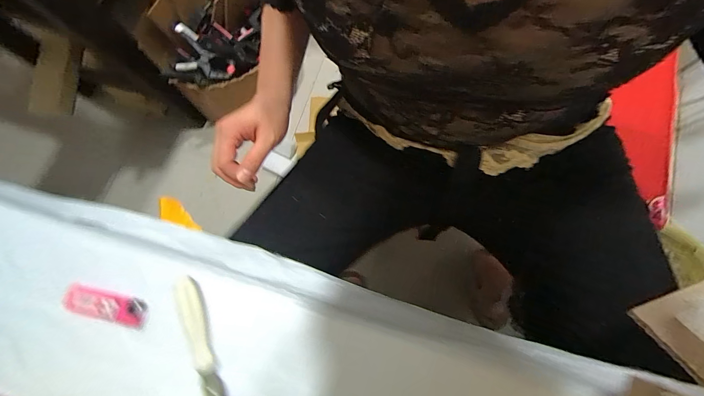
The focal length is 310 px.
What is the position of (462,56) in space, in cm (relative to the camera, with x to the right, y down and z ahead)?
(7.8, -10.0, 21.7)

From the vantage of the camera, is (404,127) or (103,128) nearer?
(404,127)

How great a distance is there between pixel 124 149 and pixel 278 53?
1.191 metres

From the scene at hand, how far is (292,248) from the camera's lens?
0.435 meters

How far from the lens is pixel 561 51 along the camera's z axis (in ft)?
0.626

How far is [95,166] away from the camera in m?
1.100

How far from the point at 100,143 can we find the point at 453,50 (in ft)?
4.507

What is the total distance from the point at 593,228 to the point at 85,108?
4.810ft

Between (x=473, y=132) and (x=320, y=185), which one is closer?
(x=473, y=132)

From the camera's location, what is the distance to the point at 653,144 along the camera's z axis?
535 millimetres

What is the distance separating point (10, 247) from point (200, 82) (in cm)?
66.2

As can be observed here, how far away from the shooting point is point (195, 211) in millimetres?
1026

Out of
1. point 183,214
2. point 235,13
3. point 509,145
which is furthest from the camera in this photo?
point 183,214

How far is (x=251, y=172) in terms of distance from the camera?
0.362m

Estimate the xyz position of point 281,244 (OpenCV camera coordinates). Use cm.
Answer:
(-9.9, 6.5, 42.9)

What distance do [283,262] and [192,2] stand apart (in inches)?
33.92

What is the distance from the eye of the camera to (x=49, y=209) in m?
0.378

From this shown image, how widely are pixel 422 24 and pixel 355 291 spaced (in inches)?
9.96

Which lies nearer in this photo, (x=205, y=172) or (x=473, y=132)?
(x=473, y=132)

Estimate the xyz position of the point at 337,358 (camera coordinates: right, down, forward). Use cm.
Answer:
(-1.2, 13.9, 26.5)

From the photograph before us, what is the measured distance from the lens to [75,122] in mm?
1028

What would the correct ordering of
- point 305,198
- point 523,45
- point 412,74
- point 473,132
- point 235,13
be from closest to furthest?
point 523,45 < point 412,74 < point 473,132 < point 305,198 < point 235,13

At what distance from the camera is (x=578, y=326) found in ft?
1.214
